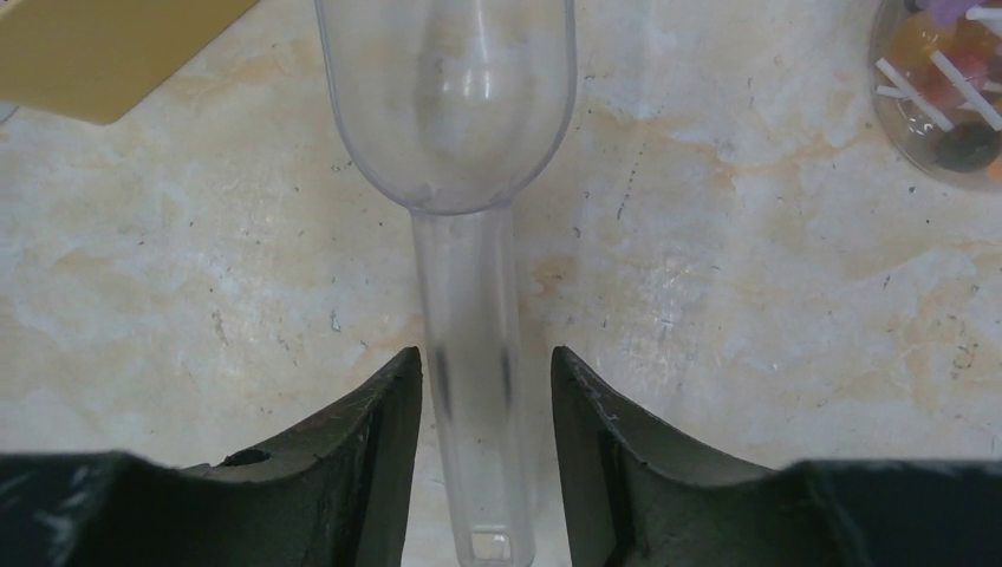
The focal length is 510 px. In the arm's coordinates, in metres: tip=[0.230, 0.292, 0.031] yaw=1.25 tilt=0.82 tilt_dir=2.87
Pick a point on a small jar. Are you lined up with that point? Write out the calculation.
Small jar: pixel (934, 44)
Spot straight below the gripper: (488, 355)
Offset right in the picture ≈ 0.120 m
Offset up in the picture ≈ 0.086 m
Picture right, in the arm's axes = (cos(yaw), sin(yaw)) = (cos(1.25), sin(1.25)) = (0.315, 0.949)
Picture up, in the arm's axes = (-sin(yaw), cos(yaw)) = (-0.949, 0.315)
Move = offset right × picture right + offset up × picture up = 0.120 × (0.315, 0.949) + 0.086 × (-0.949, 0.315) = (-0.044, 0.141) m
New position = tip + move = (0.230, 0.292) + (-0.044, 0.141) = (0.186, 0.433) m
Distance to move = √((-0.044)² + 0.141²) = 0.148 m
Lined up (within 0.02 m)? 0.148 ≥ 0.02, so no
